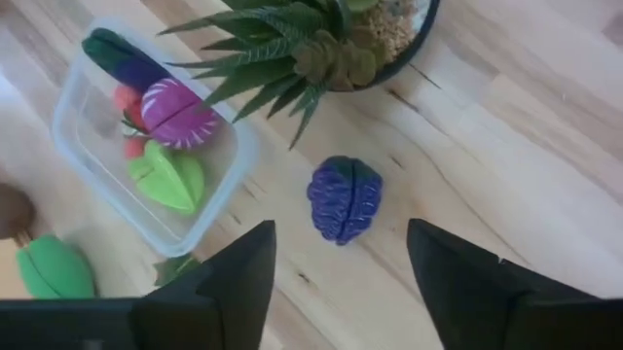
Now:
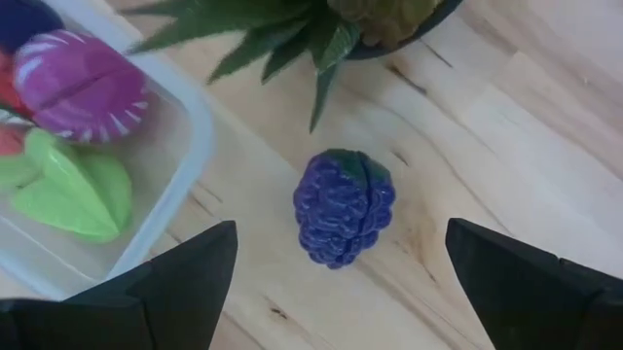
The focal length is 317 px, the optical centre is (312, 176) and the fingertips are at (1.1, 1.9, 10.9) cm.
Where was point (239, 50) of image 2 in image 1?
[260, 95]
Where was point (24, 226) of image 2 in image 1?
[143, 201]
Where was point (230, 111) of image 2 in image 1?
[271, 126]
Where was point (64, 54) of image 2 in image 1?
[167, 95]
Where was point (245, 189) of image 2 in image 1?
[279, 182]
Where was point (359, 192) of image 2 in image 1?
[347, 188]
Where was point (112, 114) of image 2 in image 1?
[192, 130]
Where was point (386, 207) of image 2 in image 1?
[371, 200]
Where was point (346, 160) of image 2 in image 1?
[341, 165]
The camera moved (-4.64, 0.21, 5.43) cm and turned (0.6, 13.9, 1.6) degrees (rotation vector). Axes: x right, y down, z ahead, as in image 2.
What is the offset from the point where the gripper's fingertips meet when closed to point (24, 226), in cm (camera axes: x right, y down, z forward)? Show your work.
Match in image 1: (143, 201)
Lens distortion: small, but the shift is too small to rely on once the turn is undone
Depth ≈ 16.4 cm
Right of the camera ≈ -15.1 cm
Down from the camera ≈ 2.6 cm
Offset = (right, down, depth) − fingertips = (-15.1, 2.6, 16.4) − (1.1, 1.9, 10.9) = (-16.2, 0.7, 5.5) cm
Would closing now pinch that exact spot? no
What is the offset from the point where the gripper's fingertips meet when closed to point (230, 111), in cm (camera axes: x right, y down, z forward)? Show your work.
Match in image 1: (271, 126)
Lens distortion: small
Corrected for the turn = (271, 126) rotated by (-0.6, -13.9, -1.6) degrees = (187, 129)
Shift in x = 187 − 230 = -43 px
Pixels from centre = 187 − 312 = -125 px
Depth = (focal length × move right − pixels from centre × move ahead) / shift = (317 × (-4.64) − (-125) × 5.43) / (-43) = (-1470.88 − (-678.75)) / (-43) = -792.13 / (-43) = 18.4 cm
Right of the camera = (x − centre x) × depth / focal length = (230 − 312) × 18.4 / 317 = -4.8 cm
Down from the camera = (y − centre y) × depth / focal length = (111 − 176) × 18.4 / 317 = -3.8 cm
Offset = (right, down, depth) − fingertips = (-4.8, -3.8, 18.4) − (1.1, 1.9, 10.9) = (-5.9, -5.7, 7.5) cm
Would closing now pinch that exact spot? no
